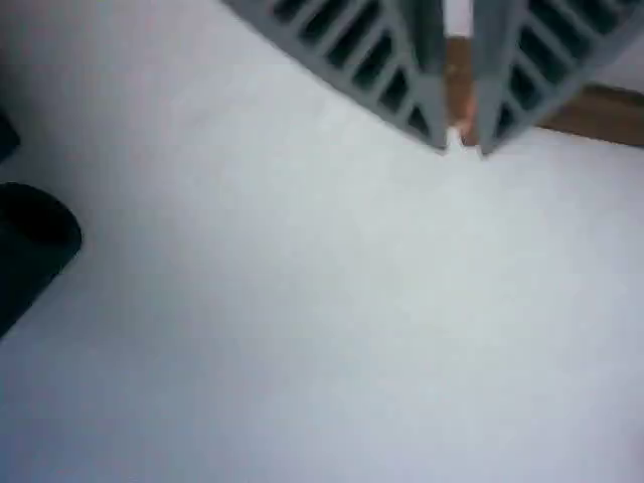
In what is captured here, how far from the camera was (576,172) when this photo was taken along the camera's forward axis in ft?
0.680

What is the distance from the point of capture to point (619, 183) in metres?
0.204

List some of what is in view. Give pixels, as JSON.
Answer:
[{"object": "copper bolt", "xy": [458, 91]}]

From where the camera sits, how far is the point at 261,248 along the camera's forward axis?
207mm

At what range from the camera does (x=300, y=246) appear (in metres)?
0.206
